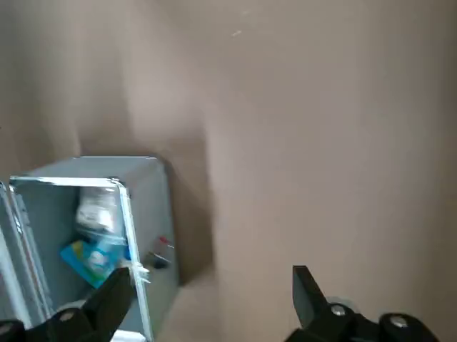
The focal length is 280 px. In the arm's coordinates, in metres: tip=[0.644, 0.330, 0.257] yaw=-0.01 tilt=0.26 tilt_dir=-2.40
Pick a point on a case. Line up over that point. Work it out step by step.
Case: at (38, 227)
Going straight down, the gripper lands at: (257, 160)
Gap right in the image ≈ -0.288 m
Gap up in the image ≈ -0.082 m
Image right, in the arm's axes = (cos(yaw), sin(yaw)) = (cos(-0.01), sin(-0.01)) = (1.000, -0.010)
Image up, in the arm's axes = (-sin(yaw), cos(yaw)) = (0.010, 1.000)
Move = gap right · image right + gap up · image up = -0.288 · (1.000, -0.010) + (-0.082) · (0.010, 1.000) = (-0.289, -0.079) m
New position = tip + move = (0.644, 0.330) + (-0.289, -0.079) = (0.355, 0.251) m
Distance to move = √((-0.289)² + (-0.079)²) = 0.300 m
Already lined up (within 0.02 m)? 0.300 ≥ 0.02, so no
